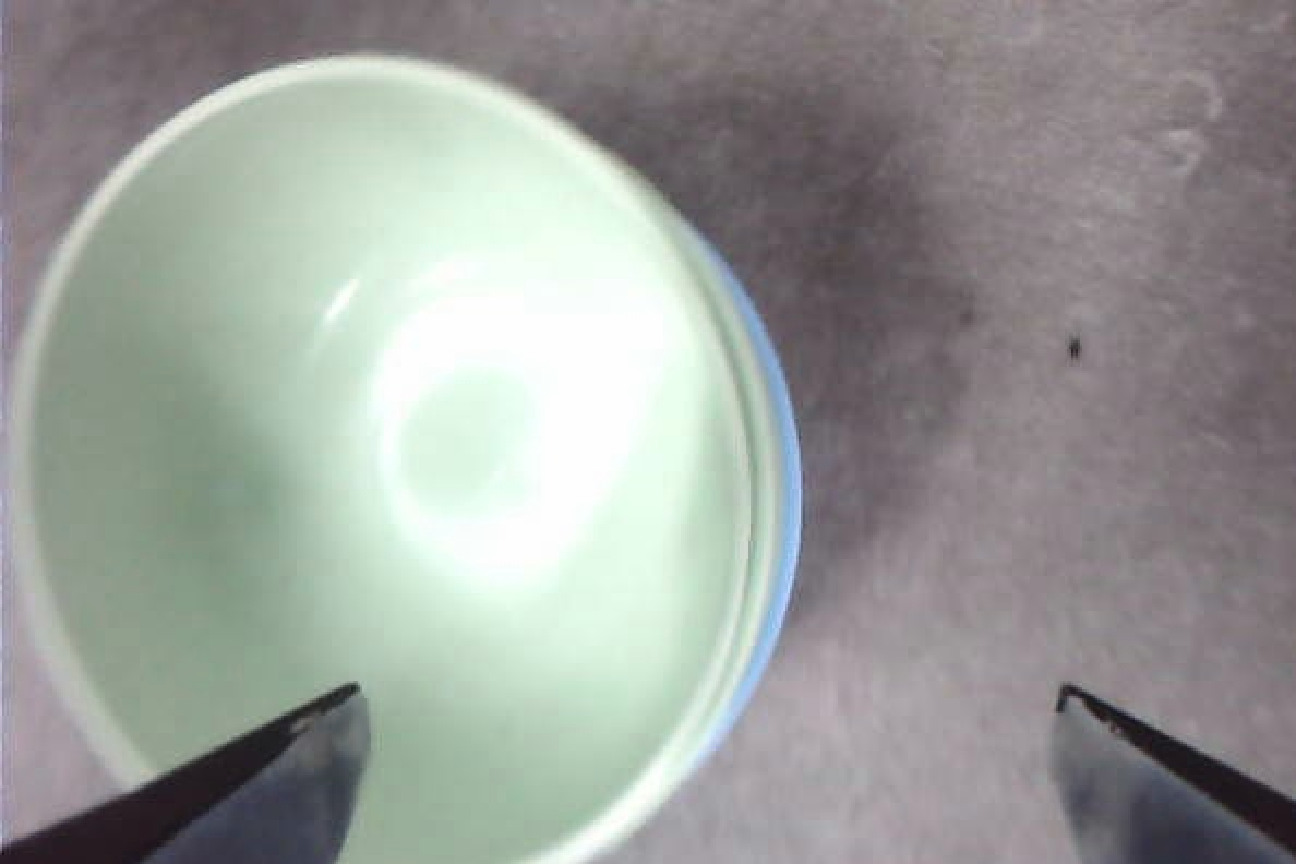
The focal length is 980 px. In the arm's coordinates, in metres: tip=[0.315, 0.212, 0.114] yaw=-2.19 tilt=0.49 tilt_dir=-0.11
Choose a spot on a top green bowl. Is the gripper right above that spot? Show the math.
Top green bowl: pixel (396, 459)
Spot straight below the gripper: (765, 683)
Offset right in the image ≈ -0.099 m
Offset up in the image ≈ 0.045 m
Image right, in the arm's axes = (cos(yaw), sin(yaw)) = (cos(-2.19), sin(-2.19)) = (-0.580, -0.814)
Image up, in the arm's axes = (-sin(yaw), cos(yaw)) = (0.814, -0.580)
Move = offset right × image right + offset up × image up = -0.099 × (-0.580, -0.814) + 0.045 × (0.814, -0.580) = (0.094, 0.054) m
New position = tip + move = (0.315, 0.212) + (0.094, 0.054) = (0.409, 0.266) m
Length of the move = √(0.094² + 0.054²) = 0.108 m
Lined up (within 0.02 m)? 0.108 ≥ 0.02, so no
